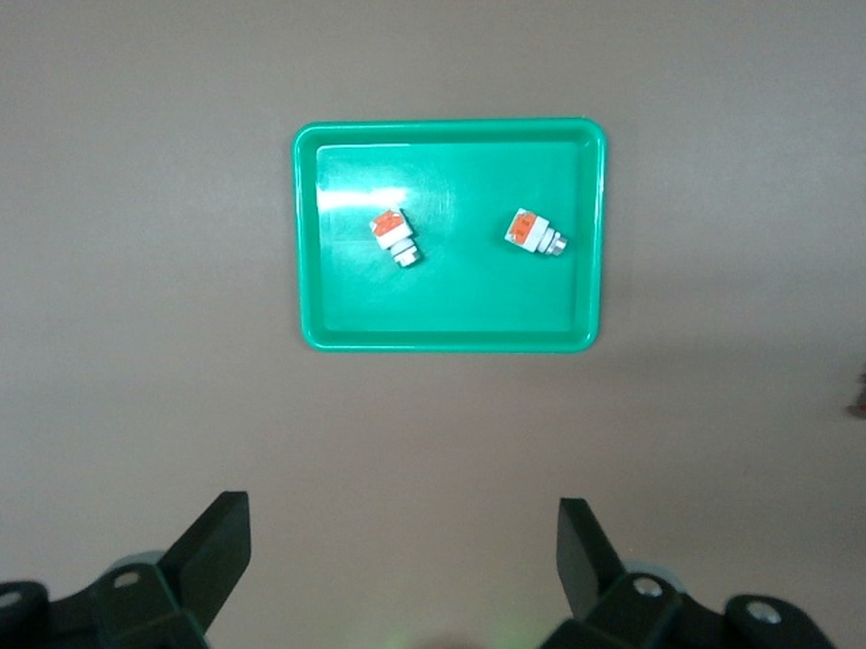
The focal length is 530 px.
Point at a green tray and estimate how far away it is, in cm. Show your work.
Pixel: (479, 294)
Edge pixels: (298, 235), (601, 235)
Span in pixels = 601 - 298 = 303 px
True span ~ 33.5 cm
Depth = focal length * true span / span in pixels = 530 * 33.5 / 303 = 58.6 cm
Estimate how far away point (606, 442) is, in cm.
63.6
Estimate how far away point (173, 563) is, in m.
0.115
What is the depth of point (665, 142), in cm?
57.0
